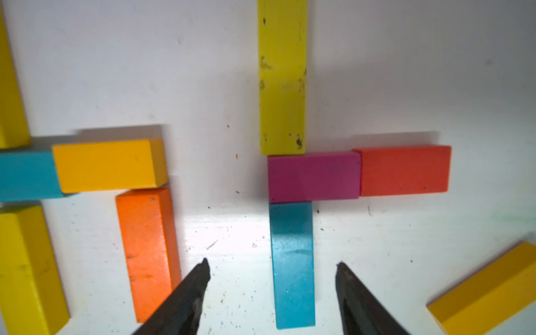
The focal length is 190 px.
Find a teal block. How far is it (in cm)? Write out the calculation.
Pixel: (292, 261)
Endpoints: (272, 266), (313, 264)
Size in pixels = sqrt((313 - 272)^2 + (266 - 264)^2) = 41 px
Physical size: about 2.9 cm
Distance = focal length * physical size / size in pixels = 190 * 2.9 / 41 = 13.4 cm
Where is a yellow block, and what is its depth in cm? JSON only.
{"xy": [283, 75], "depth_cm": 11.2}
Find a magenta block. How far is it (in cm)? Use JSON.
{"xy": [313, 177], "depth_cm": 12.2}
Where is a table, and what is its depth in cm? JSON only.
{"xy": [86, 72], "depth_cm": 11.9}
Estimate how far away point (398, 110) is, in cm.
13.0
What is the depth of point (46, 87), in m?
0.120
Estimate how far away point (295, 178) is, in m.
0.122
